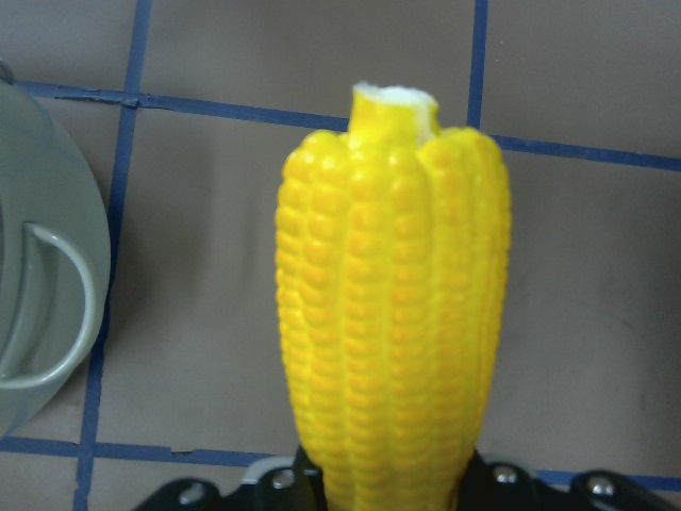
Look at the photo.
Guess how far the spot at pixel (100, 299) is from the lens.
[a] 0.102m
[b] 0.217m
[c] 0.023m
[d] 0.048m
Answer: b
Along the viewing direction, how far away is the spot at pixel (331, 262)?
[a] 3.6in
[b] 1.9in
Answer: a
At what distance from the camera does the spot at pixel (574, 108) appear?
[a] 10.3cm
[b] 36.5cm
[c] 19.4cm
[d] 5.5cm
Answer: b
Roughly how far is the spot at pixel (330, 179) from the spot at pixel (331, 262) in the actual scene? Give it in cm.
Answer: 1.5cm
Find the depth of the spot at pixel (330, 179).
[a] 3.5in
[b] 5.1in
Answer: a
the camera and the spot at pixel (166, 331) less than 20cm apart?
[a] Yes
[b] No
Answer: b
